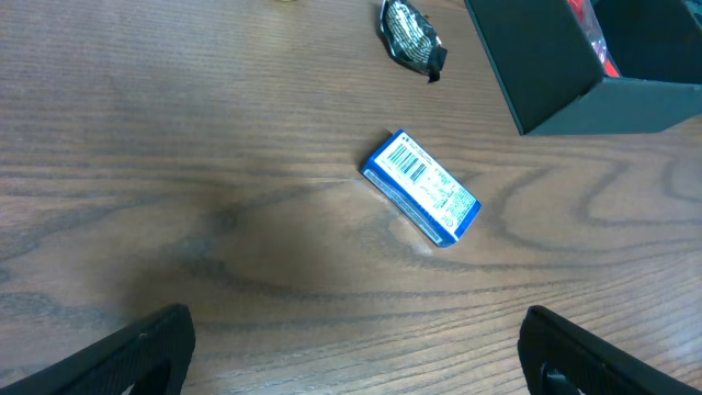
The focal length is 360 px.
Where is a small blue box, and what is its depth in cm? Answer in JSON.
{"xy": [406, 173], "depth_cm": 22.7}
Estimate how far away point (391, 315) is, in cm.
21.2
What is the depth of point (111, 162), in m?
0.192
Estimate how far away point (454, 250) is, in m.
0.245
